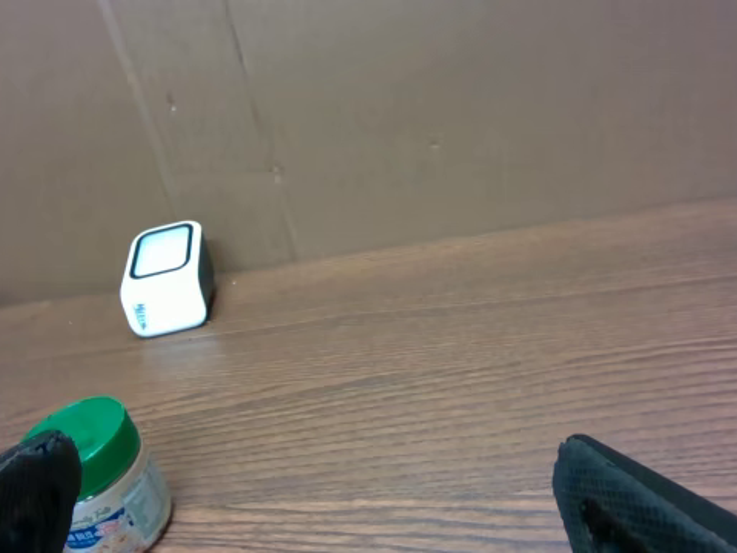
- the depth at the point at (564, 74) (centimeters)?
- 52.9 cm
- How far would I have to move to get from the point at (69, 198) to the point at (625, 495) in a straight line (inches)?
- 28.5 in
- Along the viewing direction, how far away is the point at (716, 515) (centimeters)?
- 6.7 cm
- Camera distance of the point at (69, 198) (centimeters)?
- 63.4 cm
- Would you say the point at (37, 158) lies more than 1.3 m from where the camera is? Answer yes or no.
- no
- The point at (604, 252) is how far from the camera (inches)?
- 20.5 in
